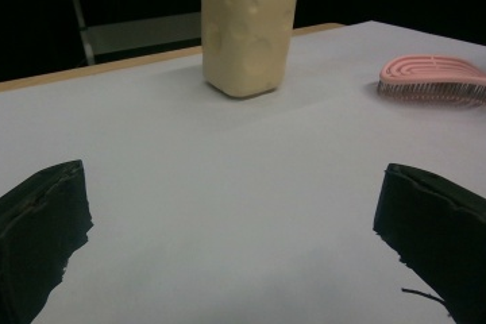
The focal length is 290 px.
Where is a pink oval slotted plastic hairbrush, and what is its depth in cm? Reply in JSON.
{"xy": [421, 77], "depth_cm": 31.6}
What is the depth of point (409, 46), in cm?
49.2
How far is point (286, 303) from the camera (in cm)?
15.7
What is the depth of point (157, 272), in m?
0.172
